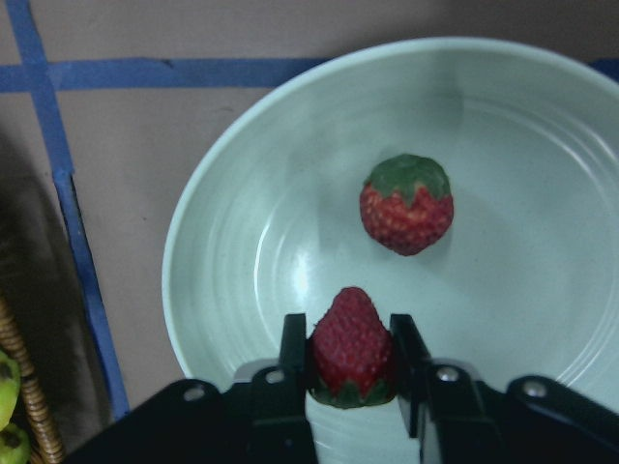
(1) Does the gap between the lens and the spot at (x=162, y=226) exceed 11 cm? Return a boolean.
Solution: true
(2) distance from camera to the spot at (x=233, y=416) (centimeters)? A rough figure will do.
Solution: 10 cm
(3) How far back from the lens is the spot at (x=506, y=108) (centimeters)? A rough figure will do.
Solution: 15 cm
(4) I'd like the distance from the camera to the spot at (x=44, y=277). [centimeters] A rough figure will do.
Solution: 20 cm
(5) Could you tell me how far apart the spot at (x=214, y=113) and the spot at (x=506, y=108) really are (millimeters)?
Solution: 100 mm
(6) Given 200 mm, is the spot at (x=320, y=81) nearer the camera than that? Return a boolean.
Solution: true
